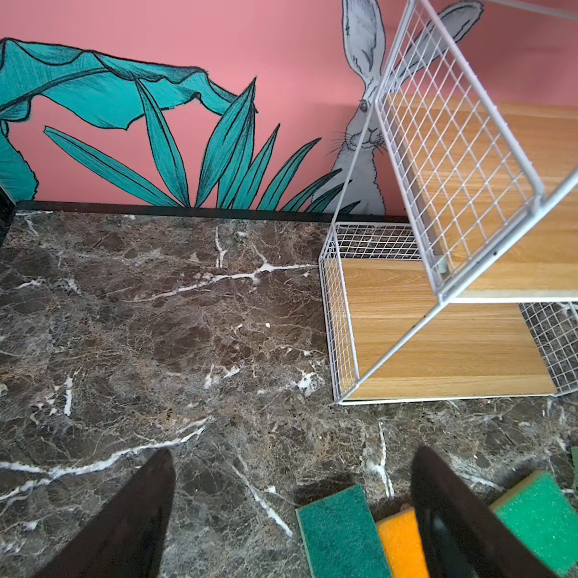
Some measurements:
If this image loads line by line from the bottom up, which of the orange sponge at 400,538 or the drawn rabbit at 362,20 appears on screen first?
the orange sponge
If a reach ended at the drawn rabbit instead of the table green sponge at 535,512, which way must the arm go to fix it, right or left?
right
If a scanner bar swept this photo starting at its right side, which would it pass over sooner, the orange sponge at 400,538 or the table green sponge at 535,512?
the table green sponge
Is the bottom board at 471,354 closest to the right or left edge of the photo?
right
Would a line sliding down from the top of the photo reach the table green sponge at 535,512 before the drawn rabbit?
no
